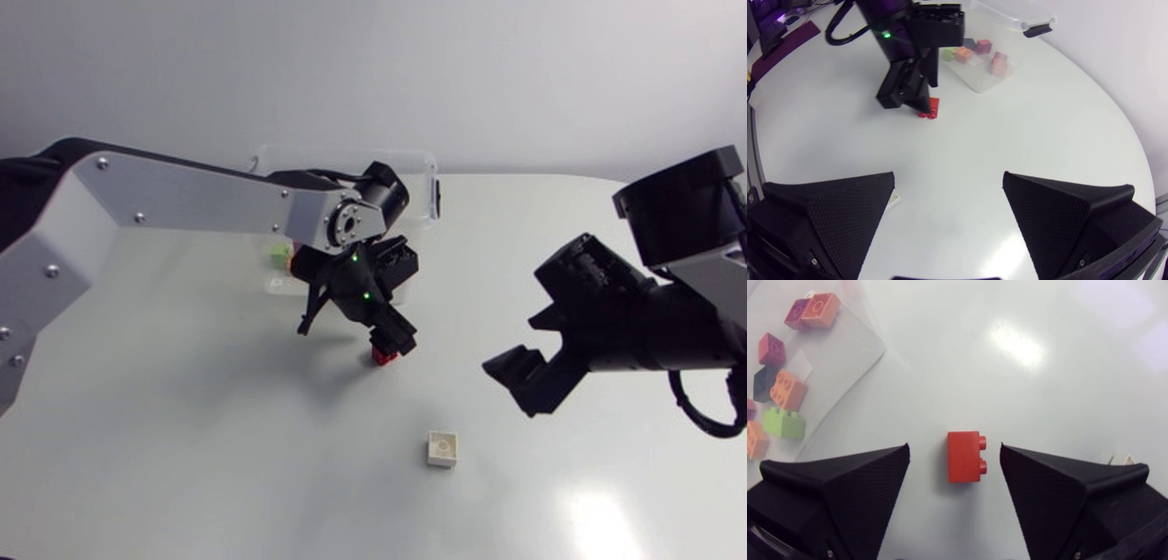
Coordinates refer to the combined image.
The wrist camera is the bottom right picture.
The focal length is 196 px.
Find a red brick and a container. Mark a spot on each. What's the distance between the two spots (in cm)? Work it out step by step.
Red brick: at (965, 458), depth ~ 11.3 cm
Container: at (850, 335), depth ~ 16.1 cm
Offset in the image plane ~ 14.3 cm
Depth offset = 16.1 - 11.3 = 4.8 cm
Total distance = sqrt(offset in the image plane**2 + depth offset**2) = sqrt(14.3**2 + 4.8**2) = 15.1 cm
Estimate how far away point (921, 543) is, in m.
0.129
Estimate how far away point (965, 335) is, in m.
0.162
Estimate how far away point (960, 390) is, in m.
0.153
